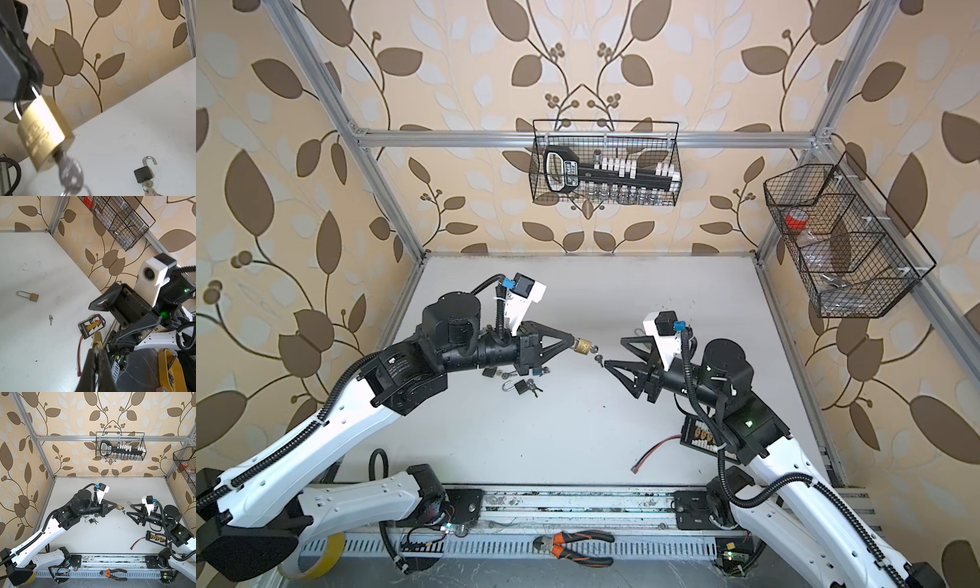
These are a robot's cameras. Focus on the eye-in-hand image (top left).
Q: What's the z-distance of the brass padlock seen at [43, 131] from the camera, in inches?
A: about 4.8 in
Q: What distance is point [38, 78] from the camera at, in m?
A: about 0.135 m
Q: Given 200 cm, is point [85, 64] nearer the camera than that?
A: yes
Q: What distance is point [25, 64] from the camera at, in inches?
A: about 5.3 in
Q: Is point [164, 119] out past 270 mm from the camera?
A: yes
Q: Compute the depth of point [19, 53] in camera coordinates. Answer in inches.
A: about 5.4 in
